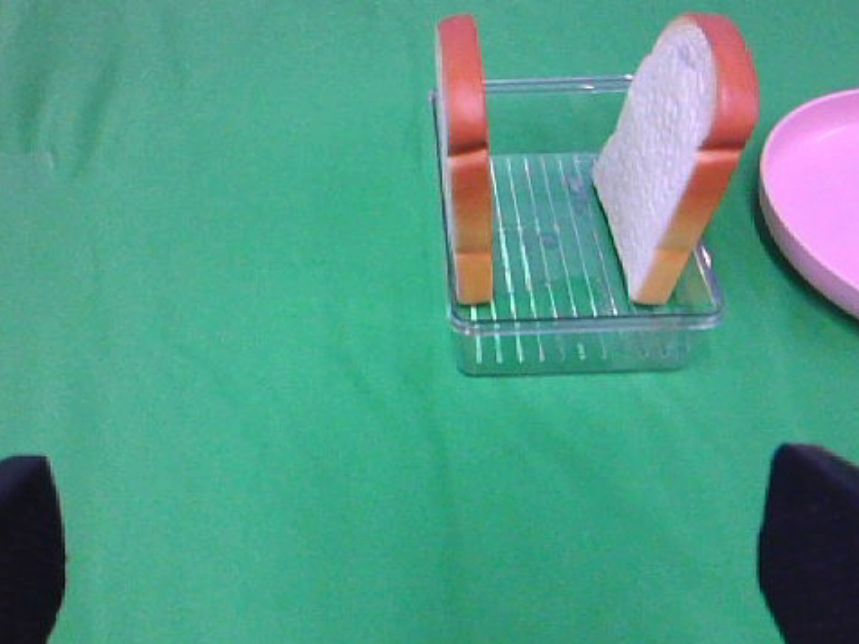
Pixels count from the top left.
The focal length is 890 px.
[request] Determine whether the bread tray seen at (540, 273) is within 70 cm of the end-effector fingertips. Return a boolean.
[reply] True
